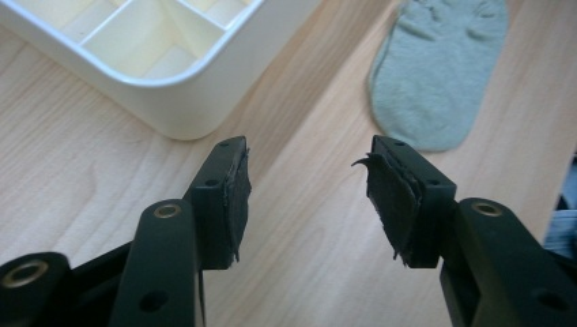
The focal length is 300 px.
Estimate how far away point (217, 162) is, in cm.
9.2
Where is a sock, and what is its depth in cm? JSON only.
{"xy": [437, 55], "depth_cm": 22.4}
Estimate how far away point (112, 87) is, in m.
0.129
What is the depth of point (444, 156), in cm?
20.1
